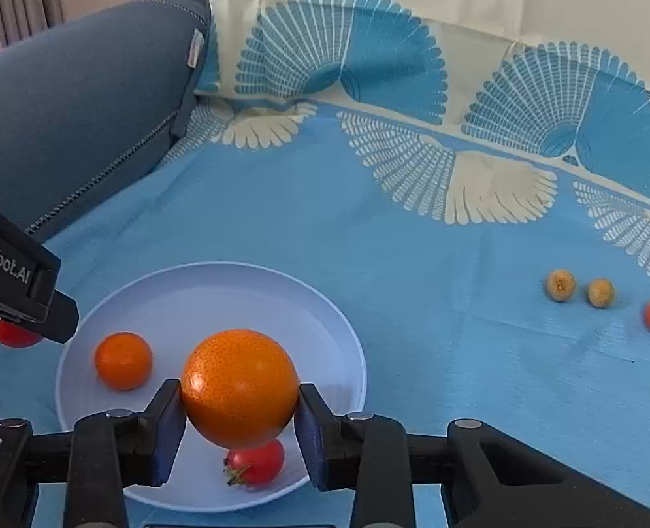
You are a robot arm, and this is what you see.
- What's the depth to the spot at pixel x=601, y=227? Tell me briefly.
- 46.7 centimeters from the camera.
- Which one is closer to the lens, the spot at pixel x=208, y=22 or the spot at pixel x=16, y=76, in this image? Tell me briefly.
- That would be the spot at pixel x=16, y=76.
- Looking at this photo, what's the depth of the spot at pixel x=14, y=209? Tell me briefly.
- Around 34.4 centimeters.
